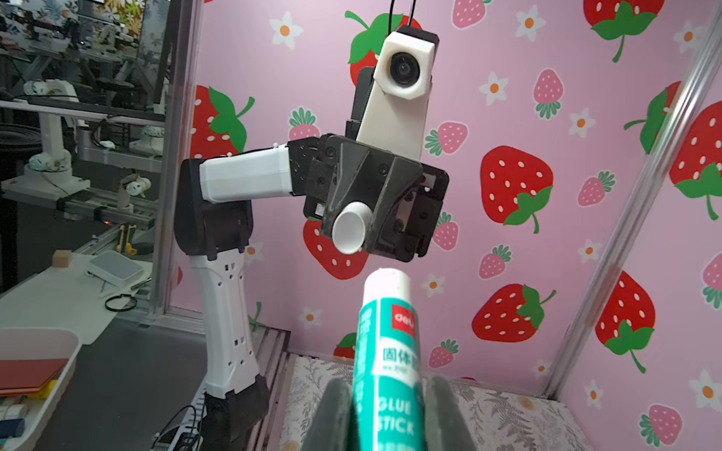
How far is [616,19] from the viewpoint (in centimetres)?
64.2

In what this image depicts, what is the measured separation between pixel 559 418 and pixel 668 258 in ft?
1.427

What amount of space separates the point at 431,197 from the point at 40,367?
715mm

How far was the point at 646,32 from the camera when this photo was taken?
64.8cm

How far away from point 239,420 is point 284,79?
0.550 m

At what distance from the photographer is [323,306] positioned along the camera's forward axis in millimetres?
875

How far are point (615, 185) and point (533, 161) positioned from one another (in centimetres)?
20.5

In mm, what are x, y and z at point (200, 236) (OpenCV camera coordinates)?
(-213, 12, 497)

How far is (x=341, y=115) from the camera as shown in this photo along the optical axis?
0.717 meters

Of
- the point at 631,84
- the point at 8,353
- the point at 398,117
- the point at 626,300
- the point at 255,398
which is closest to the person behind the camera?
the point at 398,117

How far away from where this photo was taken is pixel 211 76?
69.3 cm

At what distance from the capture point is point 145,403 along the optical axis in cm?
64.8

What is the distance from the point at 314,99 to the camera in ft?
2.316

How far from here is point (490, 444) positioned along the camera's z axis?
0.748m

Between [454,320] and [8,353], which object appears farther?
[454,320]

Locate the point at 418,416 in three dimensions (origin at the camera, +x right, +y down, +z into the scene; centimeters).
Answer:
(1.3, 3.8, 7.8)

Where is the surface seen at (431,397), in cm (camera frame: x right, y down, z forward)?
(1.6, 3.5, 7.9)

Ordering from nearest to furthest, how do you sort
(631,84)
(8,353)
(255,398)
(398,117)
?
(398,117) → (255,398) → (8,353) → (631,84)

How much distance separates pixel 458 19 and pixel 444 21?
2.7cm

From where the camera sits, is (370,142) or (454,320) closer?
(370,142)

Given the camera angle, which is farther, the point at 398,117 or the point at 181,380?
the point at 181,380

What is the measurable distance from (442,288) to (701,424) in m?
0.503

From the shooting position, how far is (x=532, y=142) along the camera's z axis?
732 millimetres
